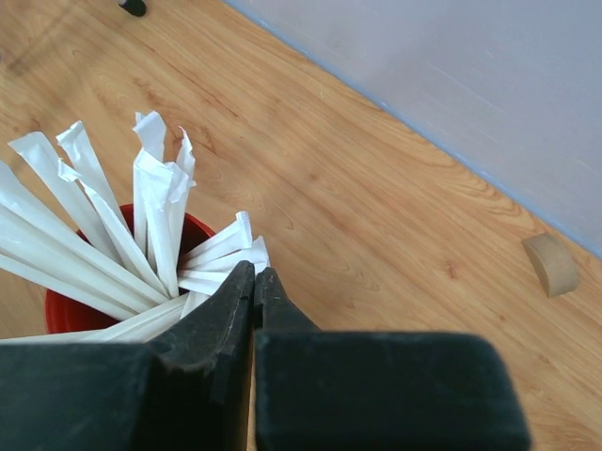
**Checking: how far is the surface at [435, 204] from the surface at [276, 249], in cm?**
~15.3 centimetres.

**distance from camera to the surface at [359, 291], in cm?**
~36.5 centimetres.

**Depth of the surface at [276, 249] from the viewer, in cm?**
~37.4 centimetres.

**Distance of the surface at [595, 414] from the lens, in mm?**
~341 millimetres.

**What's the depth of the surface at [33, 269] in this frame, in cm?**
~18.8 centimetres.

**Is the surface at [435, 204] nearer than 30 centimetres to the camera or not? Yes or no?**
No.

